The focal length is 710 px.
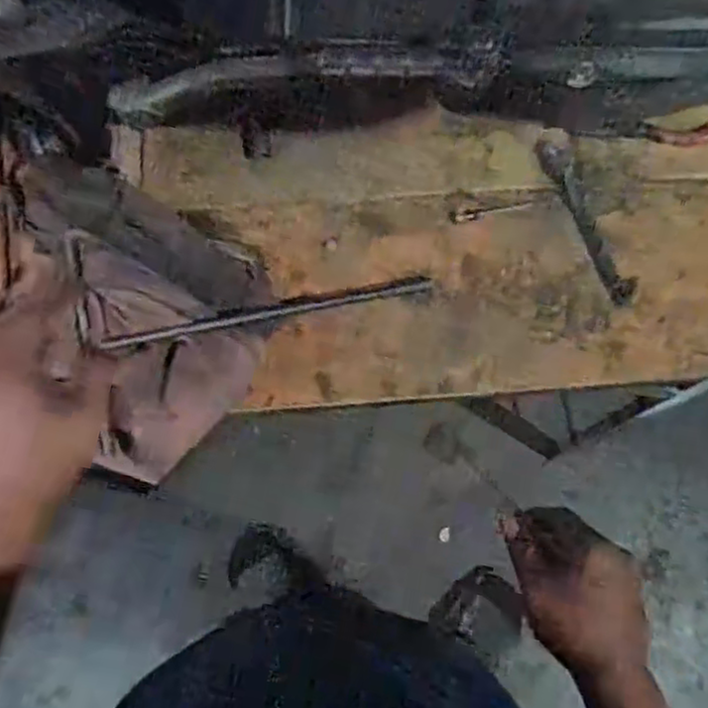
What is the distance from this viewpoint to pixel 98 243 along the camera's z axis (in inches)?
23.89

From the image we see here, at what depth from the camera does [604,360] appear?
61.0cm

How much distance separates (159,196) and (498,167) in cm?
31.0

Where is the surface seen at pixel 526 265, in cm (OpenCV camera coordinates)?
(15.5, -8.0, 64.1)

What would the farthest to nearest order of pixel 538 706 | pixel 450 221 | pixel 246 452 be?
pixel 450 221 → pixel 246 452 → pixel 538 706

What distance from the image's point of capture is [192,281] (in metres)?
0.62

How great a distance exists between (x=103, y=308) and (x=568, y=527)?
0.41 meters

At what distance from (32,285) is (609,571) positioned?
516 mm

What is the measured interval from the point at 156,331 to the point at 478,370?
0.28 metres

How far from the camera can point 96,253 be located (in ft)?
1.98

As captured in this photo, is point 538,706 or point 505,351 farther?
point 505,351

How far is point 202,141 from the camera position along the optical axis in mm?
647

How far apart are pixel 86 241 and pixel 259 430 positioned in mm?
218

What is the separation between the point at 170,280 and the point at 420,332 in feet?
0.73

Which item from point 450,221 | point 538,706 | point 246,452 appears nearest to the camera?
point 538,706

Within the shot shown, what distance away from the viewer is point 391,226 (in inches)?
25.73

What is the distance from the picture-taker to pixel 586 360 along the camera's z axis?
61.1 cm

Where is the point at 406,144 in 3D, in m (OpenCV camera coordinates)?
(0.049, -0.196, 0.664)

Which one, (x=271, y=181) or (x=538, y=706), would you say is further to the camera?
(x=271, y=181)

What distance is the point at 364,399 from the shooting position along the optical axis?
618 millimetres

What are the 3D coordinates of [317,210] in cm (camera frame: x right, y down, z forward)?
(-3.3, -13.2, 65.5)

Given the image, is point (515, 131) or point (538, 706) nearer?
point (538, 706)

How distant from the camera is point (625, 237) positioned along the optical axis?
0.64m
